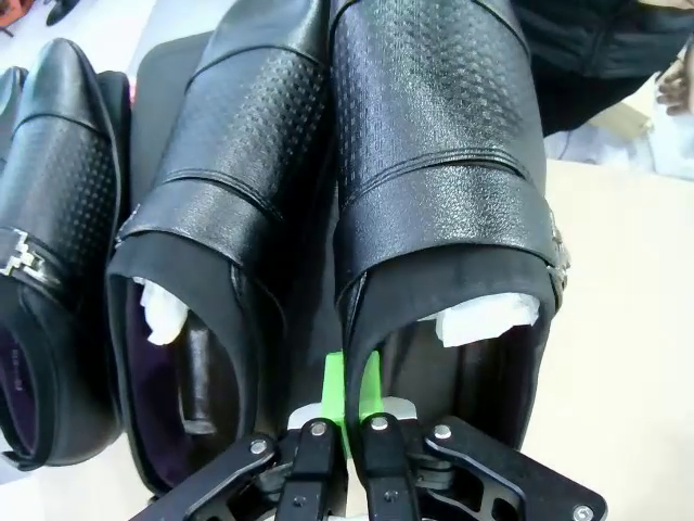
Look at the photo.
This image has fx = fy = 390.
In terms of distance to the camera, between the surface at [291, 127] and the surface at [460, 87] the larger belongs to the surface at [291, 127].
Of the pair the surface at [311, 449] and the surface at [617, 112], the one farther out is the surface at [617, 112].
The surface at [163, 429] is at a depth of 17.1 cm.
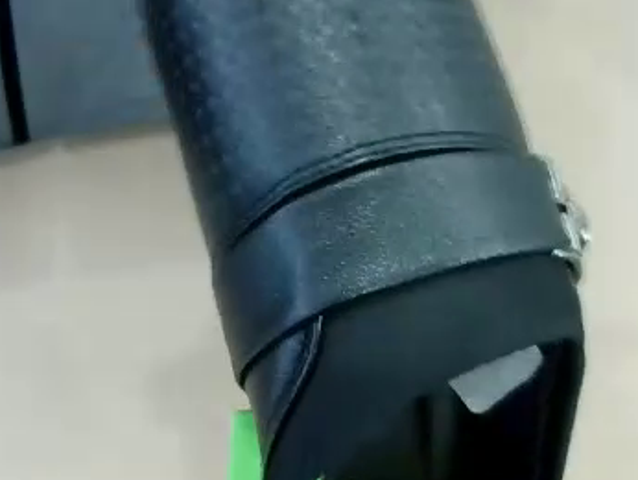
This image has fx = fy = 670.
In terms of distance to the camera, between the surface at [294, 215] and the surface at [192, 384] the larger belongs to the surface at [192, 384].
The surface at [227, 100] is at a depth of 12.0 cm.
